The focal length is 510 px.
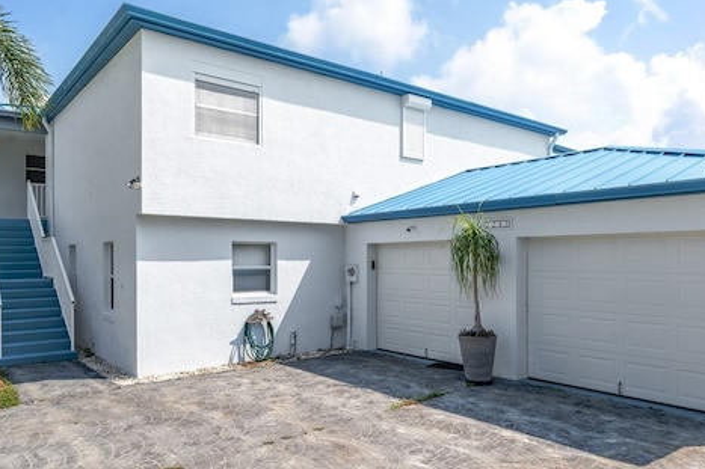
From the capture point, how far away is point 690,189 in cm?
679

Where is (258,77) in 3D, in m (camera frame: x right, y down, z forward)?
(-1.91, -3.17, 10.39)

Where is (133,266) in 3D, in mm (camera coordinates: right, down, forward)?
(-3984, 580, 9018)

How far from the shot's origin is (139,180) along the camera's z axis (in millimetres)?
8881

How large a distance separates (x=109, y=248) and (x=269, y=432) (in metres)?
6.52

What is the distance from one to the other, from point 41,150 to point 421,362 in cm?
1440

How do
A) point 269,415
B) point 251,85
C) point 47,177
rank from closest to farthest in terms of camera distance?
point 269,415, point 251,85, point 47,177

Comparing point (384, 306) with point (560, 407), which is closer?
point (560, 407)

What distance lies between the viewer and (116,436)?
589cm

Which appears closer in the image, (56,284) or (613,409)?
(613,409)

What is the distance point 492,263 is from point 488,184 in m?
2.47

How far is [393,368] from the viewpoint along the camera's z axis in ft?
32.1

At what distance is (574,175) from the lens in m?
9.11

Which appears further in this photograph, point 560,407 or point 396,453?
point 560,407

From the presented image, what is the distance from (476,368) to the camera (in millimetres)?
8430

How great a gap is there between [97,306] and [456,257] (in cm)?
776

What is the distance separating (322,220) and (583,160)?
17.9ft

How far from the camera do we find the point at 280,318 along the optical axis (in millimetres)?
10813

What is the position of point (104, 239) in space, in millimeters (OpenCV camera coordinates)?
(-5245, 100, 10496)

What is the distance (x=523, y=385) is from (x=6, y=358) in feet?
32.1

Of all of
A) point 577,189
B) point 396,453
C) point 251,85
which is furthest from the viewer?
point 251,85

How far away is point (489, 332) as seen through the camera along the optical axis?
342 inches

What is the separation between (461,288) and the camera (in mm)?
9754
